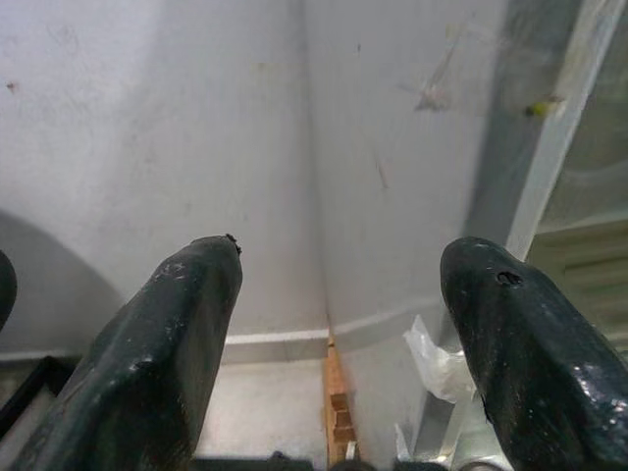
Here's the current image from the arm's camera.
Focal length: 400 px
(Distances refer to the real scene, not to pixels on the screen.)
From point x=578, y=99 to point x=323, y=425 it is 32.4 in.
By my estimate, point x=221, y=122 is 22.7 in from the camera.
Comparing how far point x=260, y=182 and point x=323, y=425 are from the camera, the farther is point x=323, y=425.
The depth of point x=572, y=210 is 10.6 in.
